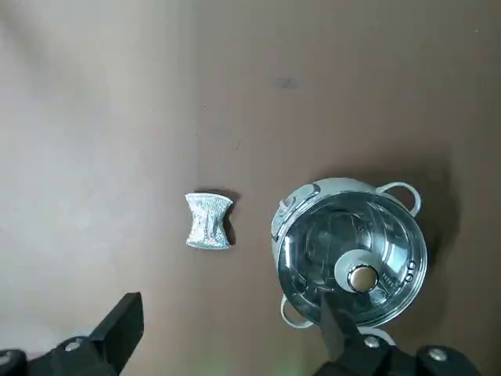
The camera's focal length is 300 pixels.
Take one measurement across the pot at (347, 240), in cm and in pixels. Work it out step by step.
True size ≈ 24.1 cm
Opposite edges: (273, 253), (426, 251)
Size in the image = √((426 − 273)² + (253 − 251)²) = 153 px
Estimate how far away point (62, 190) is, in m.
0.627
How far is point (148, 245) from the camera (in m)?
0.639
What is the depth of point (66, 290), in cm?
66.4
